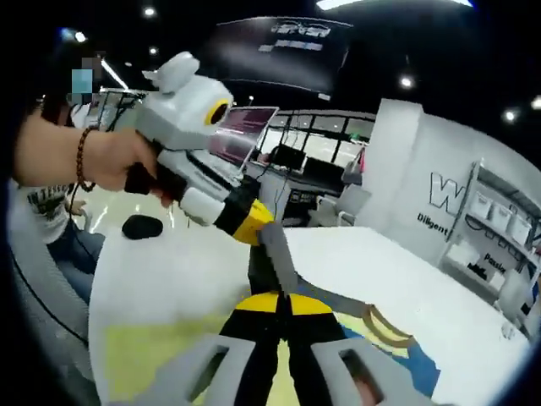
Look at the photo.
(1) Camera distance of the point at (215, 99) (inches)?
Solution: About 4.5 in
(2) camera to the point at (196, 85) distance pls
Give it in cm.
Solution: About 10.2 cm
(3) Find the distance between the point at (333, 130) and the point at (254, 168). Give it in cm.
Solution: About 222.7 cm
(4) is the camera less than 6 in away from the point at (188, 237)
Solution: No
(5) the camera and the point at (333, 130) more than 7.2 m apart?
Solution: No
